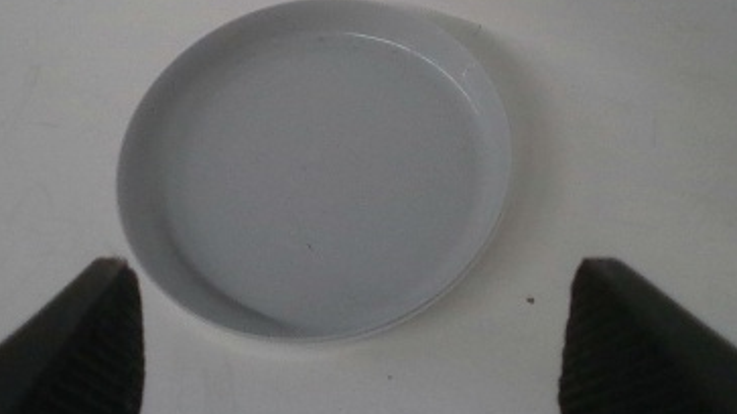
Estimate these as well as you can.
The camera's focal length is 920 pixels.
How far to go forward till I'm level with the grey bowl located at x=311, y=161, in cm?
31.2
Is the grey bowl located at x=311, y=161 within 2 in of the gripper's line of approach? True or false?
false
